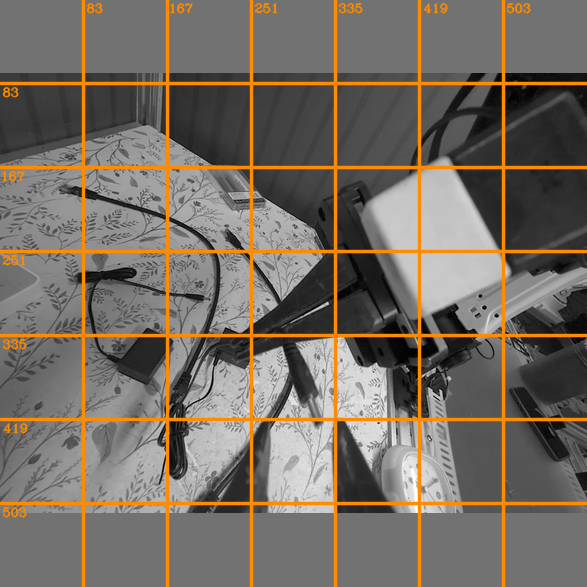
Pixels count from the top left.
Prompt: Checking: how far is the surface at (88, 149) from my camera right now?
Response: 47.8 cm

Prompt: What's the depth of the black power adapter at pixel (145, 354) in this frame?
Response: 28.9 cm

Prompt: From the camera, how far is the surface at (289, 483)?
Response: 29.7 cm

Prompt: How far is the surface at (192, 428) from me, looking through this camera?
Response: 28.8 cm

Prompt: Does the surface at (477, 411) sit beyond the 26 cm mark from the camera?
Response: Yep

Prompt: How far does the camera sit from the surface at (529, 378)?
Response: 66.9 cm

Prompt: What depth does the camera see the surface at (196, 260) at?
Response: 43.4 cm

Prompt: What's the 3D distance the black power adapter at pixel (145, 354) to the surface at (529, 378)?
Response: 92.5 cm

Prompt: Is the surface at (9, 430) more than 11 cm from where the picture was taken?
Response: Yep

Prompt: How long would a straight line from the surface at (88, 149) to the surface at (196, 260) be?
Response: 29.9 cm

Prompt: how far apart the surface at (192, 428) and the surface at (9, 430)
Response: 15.4 cm

